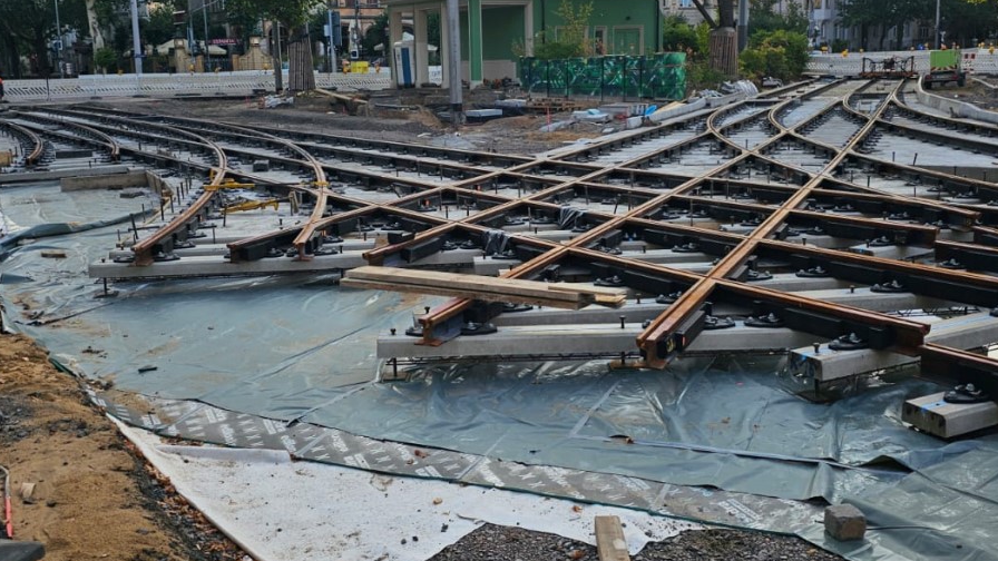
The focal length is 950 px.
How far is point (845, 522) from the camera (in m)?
4.012
